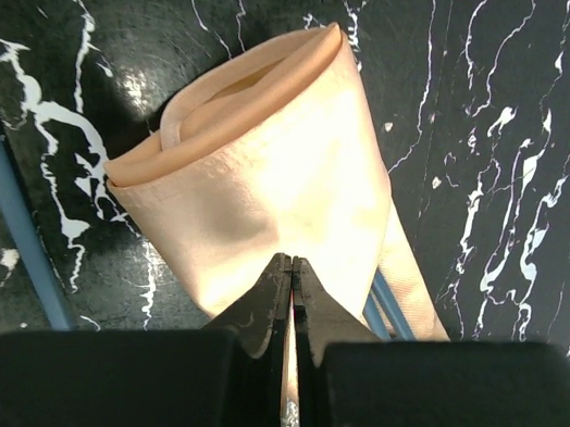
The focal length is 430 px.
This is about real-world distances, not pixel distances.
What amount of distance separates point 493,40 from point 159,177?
0.176 m

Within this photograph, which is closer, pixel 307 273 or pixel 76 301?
pixel 307 273

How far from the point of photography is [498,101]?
0.720 feet

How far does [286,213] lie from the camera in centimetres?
14.7

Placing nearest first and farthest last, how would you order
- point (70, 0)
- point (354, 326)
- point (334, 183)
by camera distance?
point (354, 326), point (70, 0), point (334, 183)

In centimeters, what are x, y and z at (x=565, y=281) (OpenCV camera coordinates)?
(22.7, 5.6, 33.3)

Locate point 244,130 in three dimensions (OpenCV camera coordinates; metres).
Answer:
(-0.012, -0.024, 0.121)

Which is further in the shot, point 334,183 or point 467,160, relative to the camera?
point 467,160

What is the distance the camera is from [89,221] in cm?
14.6

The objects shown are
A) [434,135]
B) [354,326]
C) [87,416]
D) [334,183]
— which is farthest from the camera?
[434,135]

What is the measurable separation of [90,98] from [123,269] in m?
0.062

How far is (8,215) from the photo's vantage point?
13.4 cm

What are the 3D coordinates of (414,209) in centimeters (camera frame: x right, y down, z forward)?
(6.8, -0.2, 21.9)

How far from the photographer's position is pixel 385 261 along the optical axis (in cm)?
19.7

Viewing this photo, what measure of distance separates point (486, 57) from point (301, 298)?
6.71 inches

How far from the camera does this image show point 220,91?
14.5 cm

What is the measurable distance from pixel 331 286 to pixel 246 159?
7.2 centimetres

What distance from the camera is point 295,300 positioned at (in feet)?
0.334

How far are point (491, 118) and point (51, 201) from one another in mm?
208

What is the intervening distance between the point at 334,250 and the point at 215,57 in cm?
8.4

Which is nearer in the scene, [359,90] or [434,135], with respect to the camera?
[359,90]

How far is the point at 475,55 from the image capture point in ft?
0.657

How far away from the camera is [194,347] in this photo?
0.112 ft
